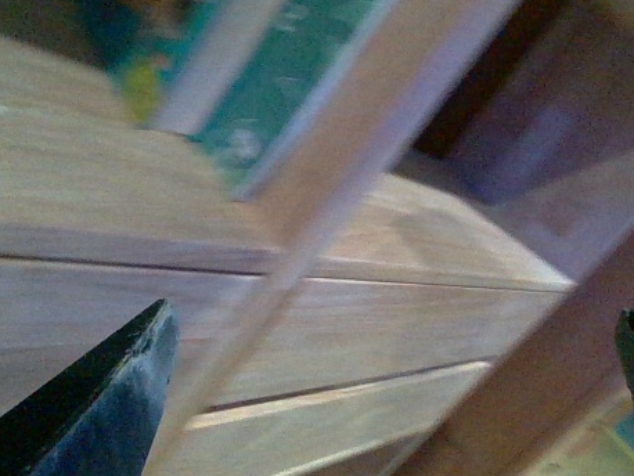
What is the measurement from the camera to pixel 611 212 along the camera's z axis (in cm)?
67.5

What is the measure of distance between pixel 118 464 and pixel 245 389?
13.32 inches

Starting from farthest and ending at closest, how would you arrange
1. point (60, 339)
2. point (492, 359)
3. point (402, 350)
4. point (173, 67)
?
point (492, 359), point (402, 350), point (173, 67), point (60, 339)

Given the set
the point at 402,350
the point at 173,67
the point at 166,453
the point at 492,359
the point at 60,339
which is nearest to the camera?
the point at 60,339

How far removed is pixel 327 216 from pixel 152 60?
14.2 centimetres

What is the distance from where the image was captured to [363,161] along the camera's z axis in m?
0.283

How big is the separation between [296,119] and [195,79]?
0.071 meters

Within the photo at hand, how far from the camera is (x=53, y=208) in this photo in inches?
8.98

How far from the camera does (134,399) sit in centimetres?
8.8

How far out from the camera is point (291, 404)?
18.74 inches

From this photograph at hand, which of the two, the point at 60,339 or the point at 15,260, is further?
the point at 60,339

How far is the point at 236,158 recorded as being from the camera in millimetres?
323

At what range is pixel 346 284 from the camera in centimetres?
38.0

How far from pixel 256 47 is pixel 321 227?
0.110 metres

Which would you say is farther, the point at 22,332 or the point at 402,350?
the point at 402,350

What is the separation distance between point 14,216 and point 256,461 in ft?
1.241

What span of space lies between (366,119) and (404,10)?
2.22 inches

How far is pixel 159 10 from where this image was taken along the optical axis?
0.325m

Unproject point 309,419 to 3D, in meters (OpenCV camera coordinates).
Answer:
(-0.006, 0.165, 0.512)

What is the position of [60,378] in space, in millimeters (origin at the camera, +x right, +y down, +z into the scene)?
(-36, 20, 80)

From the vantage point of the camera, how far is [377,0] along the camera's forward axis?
0.267 meters

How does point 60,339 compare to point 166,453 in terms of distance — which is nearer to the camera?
point 60,339

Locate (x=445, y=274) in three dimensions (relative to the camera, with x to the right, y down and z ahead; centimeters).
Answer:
(10.9, 3.1, 46.6)
